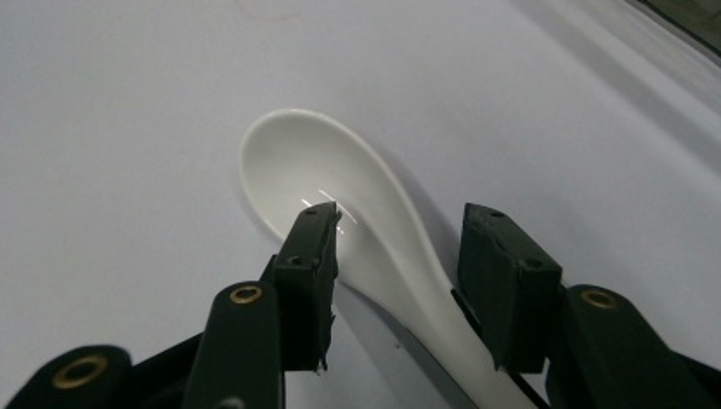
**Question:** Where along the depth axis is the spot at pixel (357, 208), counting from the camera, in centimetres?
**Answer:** 9.8

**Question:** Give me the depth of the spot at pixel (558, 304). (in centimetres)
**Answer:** 6.6

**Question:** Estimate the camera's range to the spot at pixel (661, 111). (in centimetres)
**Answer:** 11.8

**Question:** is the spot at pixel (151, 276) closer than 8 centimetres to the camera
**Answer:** no

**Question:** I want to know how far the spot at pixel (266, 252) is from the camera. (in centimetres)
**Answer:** 11.2

